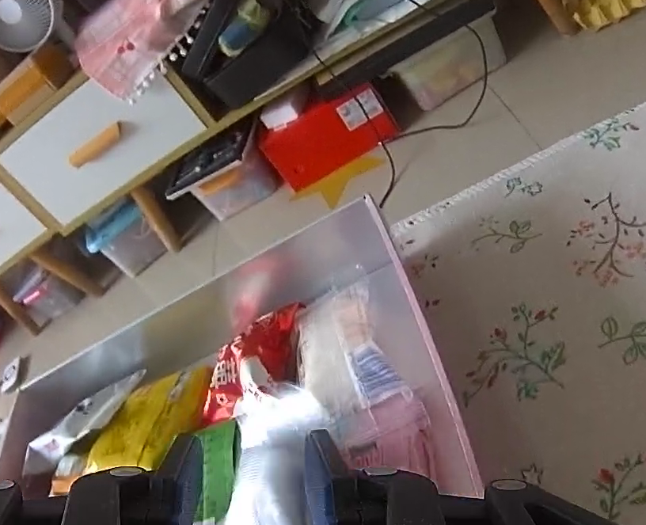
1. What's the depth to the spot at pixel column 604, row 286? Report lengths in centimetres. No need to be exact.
about 23 cm
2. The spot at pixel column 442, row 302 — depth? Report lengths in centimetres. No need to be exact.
about 27 cm
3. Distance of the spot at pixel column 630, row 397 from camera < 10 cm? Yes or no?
no
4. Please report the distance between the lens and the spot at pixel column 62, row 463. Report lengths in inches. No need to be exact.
about 11 in
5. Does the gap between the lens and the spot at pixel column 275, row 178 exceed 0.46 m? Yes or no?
yes
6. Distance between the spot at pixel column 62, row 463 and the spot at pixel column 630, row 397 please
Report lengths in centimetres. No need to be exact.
about 27 cm
